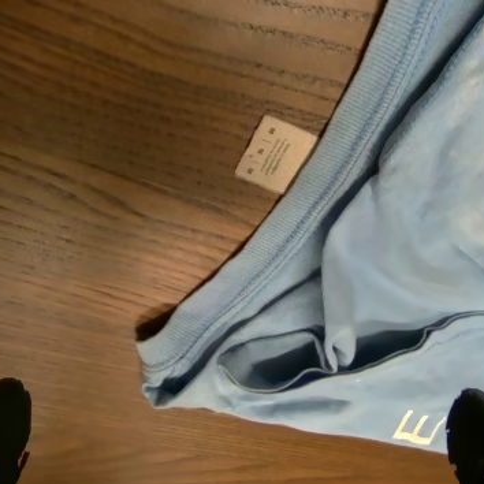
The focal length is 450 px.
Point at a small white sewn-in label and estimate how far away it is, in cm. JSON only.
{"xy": [282, 144], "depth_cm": 16.8}
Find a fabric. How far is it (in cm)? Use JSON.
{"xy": [454, 265], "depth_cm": 19.8}
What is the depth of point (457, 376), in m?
0.239
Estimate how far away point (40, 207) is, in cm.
16.8
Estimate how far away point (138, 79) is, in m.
0.149
